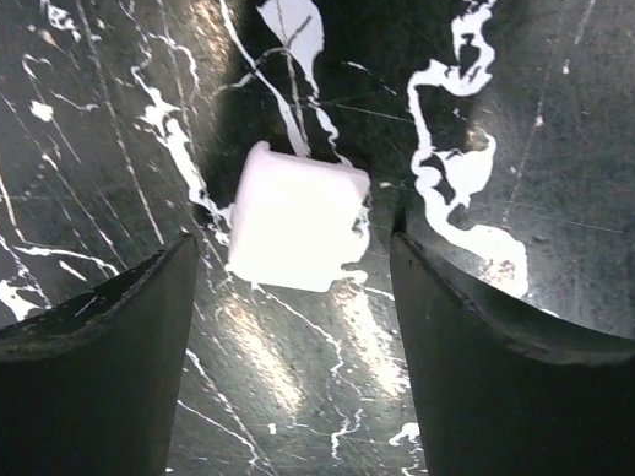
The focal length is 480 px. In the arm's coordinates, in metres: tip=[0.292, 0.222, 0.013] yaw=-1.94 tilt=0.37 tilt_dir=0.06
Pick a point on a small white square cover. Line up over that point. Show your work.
Small white square cover: pixel (298, 205)
Where the gripper would land: (295, 248)
Error right in the picture: about 0.001 m
Error up in the picture: about 0.017 m
Picture right, in the arm's axes = (cos(yaw), sin(yaw)) = (cos(-1.94), sin(-1.94)) = (-0.361, -0.933)
Picture up, in the arm's axes = (-sin(yaw), cos(yaw)) = (0.933, -0.361)
Move = error right * picture right + error up * picture up = 0.001 * (-0.361, -0.933) + 0.017 * (0.933, -0.361) = (0.016, -0.007) m
New position = tip + move = (0.292, 0.222) + (0.016, -0.007) = (0.308, 0.215) m
Length of the move = sqrt(0.016^2 + (-0.007)^2) = 0.017 m
Already lined up (within 0.02 m)? 0.017 < 0.02, so yes
